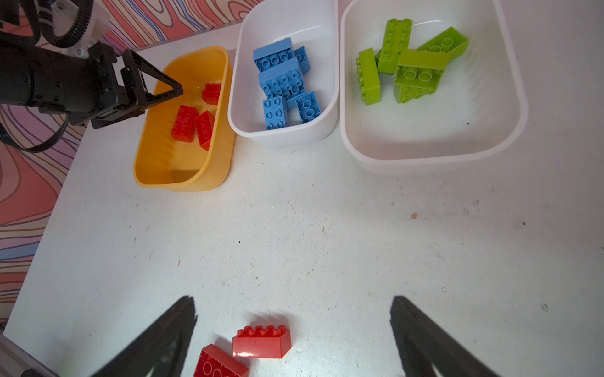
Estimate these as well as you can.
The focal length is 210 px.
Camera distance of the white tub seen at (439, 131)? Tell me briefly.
Estimated at 26.6 cm.
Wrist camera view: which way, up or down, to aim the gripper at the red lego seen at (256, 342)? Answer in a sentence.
Shift down.
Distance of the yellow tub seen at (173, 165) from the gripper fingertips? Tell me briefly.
Around 40.2 cm to the yellow tub seen at (173, 165).
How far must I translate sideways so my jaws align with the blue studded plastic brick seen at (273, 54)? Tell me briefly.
Looks like 2.2 cm left.
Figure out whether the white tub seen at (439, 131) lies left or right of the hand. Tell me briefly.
From what I can see, right.
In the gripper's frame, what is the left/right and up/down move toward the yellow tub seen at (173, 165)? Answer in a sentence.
Aligning the claw with the yellow tub seen at (173, 165) in the gripper frame takes 22.4 cm left and 6.4 cm down.
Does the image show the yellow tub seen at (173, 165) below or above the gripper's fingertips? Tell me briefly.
The yellow tub seen at (173, 165) appears above the gripper's fingertips in the image.
